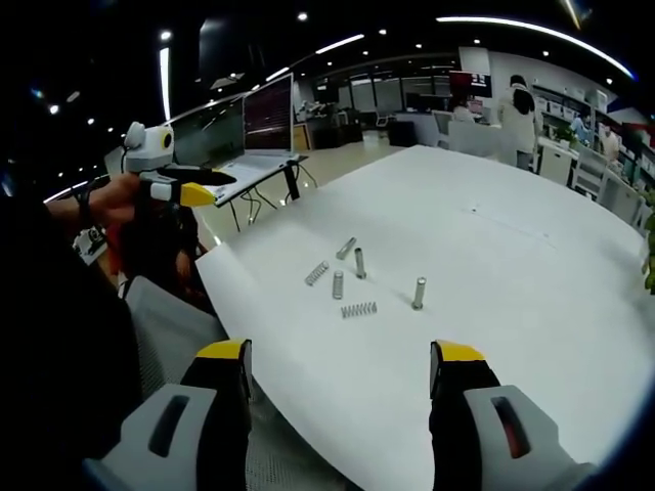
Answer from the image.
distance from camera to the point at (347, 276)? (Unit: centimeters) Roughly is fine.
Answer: 37 cm
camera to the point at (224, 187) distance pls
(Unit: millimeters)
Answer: 498 mm
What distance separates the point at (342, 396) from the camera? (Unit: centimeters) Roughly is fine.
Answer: 21 cm
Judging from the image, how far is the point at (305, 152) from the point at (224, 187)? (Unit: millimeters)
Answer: 4703 mm
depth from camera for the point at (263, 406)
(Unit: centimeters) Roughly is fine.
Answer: 21 cm
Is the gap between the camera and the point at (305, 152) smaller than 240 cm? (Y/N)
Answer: N
